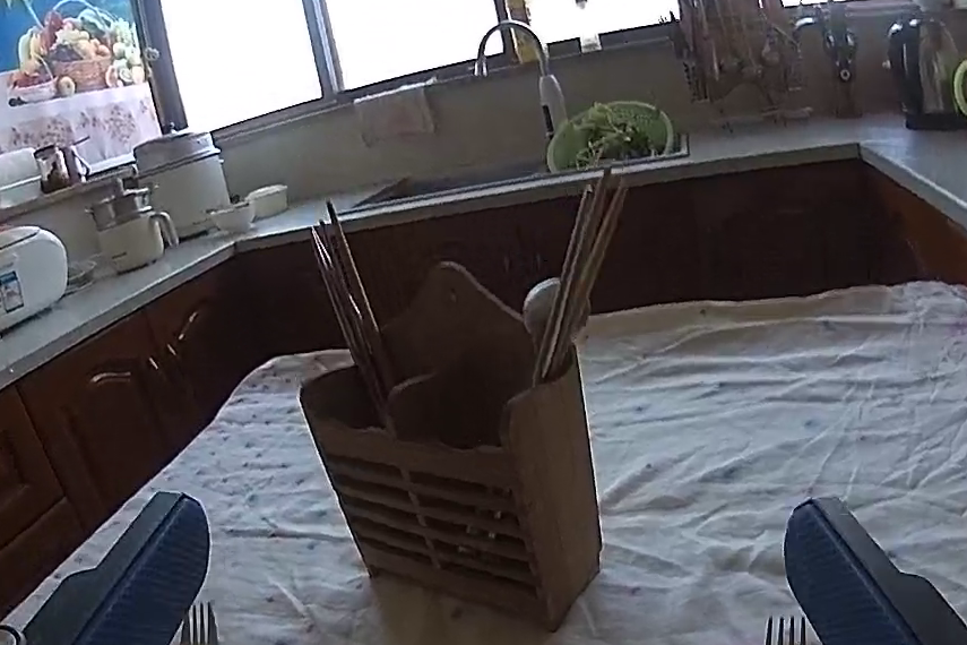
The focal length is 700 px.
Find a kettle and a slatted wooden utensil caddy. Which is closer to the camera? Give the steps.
Kettle: pixel (920, 48), depth ≈ 113.5 cm
Slatted wooden utensil caddy: pixel (474, 517), depth ≈ 34.5 cm
Compare the depths: 34.5 < 113.5
Closer to the camera: slatted wooden utensil caddy
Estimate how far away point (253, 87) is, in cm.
229.5
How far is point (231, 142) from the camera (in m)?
2.19
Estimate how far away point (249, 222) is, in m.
1.79
